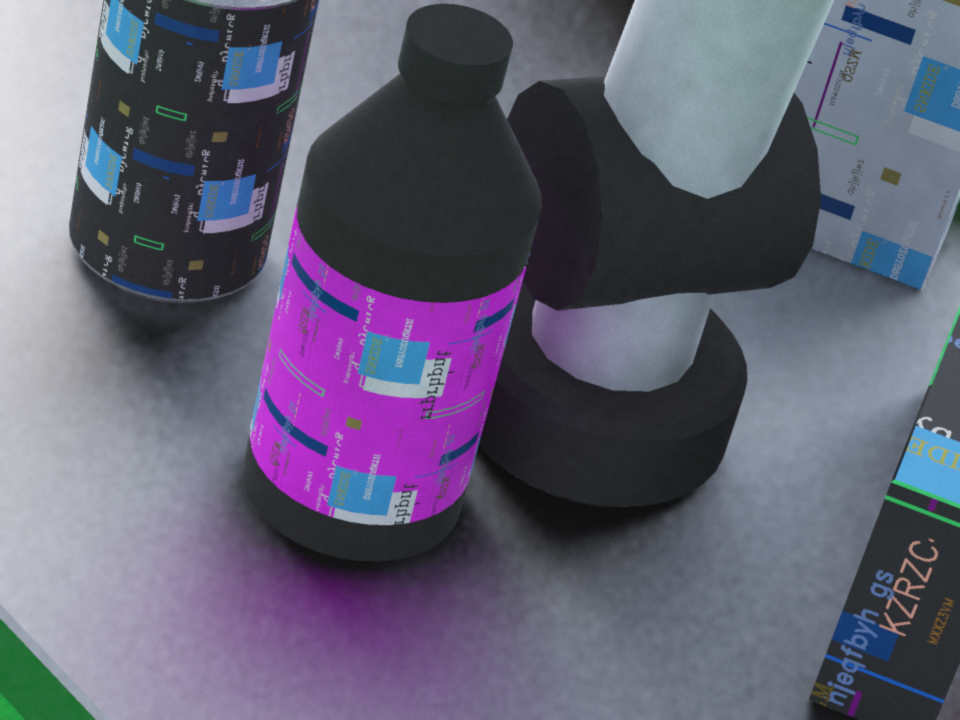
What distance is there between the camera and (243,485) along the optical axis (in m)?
0.957

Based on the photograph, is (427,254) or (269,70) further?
(269,70)

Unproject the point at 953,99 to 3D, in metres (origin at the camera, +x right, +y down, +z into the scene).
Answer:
(0.161, -0.088, 1.065)

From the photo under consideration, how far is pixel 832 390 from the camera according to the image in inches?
41.54

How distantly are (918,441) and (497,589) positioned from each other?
137 millimetres

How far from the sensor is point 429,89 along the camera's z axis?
0.860m

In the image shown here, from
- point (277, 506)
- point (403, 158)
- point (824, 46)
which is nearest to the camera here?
point (403, 158)

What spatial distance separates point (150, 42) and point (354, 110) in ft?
0.318

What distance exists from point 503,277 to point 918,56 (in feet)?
0.775

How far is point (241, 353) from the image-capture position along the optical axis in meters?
1.006

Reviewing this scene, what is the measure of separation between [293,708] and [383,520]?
0.072 m

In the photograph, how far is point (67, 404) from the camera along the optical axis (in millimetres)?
969

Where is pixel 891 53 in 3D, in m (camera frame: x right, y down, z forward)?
(0.140, -0.104, 1.063)

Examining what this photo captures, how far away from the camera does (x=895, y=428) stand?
1.046 meters

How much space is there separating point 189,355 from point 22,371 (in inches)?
2.17

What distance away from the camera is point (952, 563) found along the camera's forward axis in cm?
88.8

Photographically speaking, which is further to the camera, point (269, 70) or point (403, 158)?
point (269, 70)

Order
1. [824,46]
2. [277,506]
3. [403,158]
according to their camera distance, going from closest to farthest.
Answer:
1. [403,158]
2. [277,506]
3. [824,46]

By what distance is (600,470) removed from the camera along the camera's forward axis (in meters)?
0.969

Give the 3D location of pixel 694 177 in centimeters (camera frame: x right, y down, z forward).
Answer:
(6.3, -5.4, 92.0)

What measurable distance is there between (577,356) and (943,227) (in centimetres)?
18.6

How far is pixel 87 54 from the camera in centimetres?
111.9
